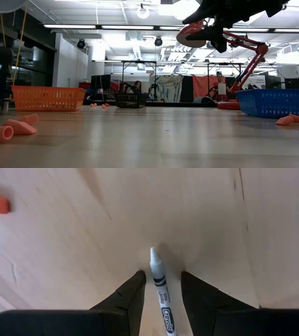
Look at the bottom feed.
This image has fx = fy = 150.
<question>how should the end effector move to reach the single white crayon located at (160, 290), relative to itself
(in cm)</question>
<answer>Left 0.3 cm / down 0.5 cm / back 0.6 cm.</answer>
